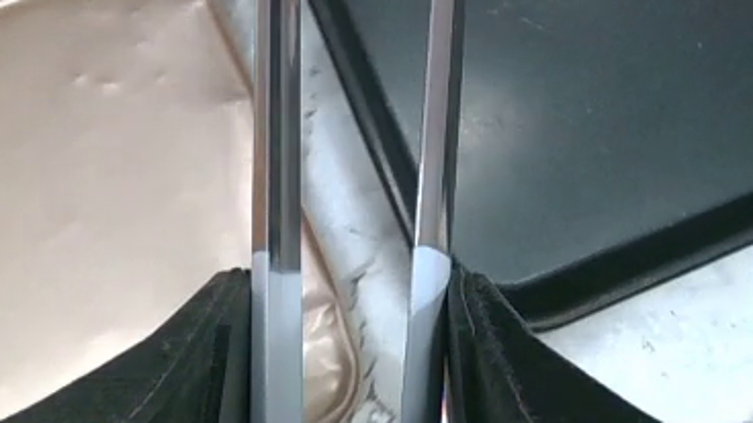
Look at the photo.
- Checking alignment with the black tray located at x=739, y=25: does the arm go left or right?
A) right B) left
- A) right
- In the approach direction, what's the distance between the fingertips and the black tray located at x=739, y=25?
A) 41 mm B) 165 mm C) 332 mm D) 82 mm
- B) 165 mm
